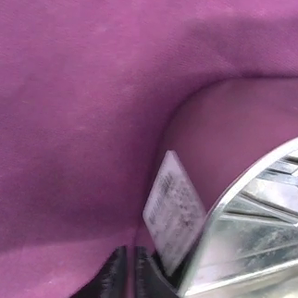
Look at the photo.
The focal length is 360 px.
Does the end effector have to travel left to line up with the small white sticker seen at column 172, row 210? No.
